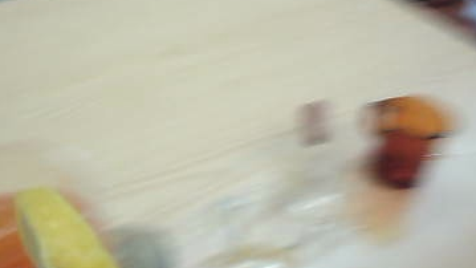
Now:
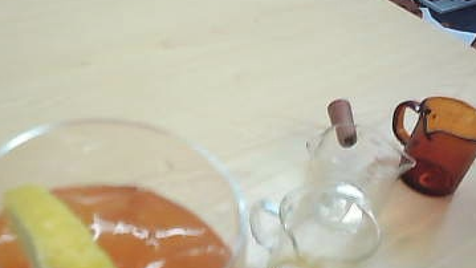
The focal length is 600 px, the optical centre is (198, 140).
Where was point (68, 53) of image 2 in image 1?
[73, 69]
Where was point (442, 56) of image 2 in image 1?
[433, 53]
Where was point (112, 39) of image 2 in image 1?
[114, 53]
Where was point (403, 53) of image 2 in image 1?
[394, 52]
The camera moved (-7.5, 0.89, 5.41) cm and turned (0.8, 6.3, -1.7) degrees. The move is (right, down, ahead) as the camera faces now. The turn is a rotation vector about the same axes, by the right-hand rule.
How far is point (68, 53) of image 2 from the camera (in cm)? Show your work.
Same point in image 1: (73, 69)
Lens distortion: small
With the camera's turn undone = (73, 69) rotated by (-0.8, -6.3, 1.7) degrees = (5, 71)
Shift in x = 5 − 68 = -63 px
Pixels from centre = 5 − 198 = -193 px
Depth = (focal length × move right − pixels from centre × move ahead) / shift = (600 × (-7.5) − (-193) × 5.41) / (-63) = (-4500 − (-1044.13)) / (-63) = -3455.87 / (-63) = 54.9 cm
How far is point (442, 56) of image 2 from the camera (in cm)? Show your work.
Same point in image 1: (433, 53)
Lens distortion: small
With the camera's turn undone = (433, 53) rotated by (-0.8, -6.3, 1.7) degrees = (362, 70)
Shift in x = 362 − 442 = -80 px
Pixels from centre = 362 − 198 = 164 px
Depth = (focal length × move right − pixels from centre × move ahead) / shift = (600 × (-7.5) − 164 × 5.41) / (-80) = (-4500 − 887.24) / (-80) = -5387.24 / (-80) = 67.3 cm
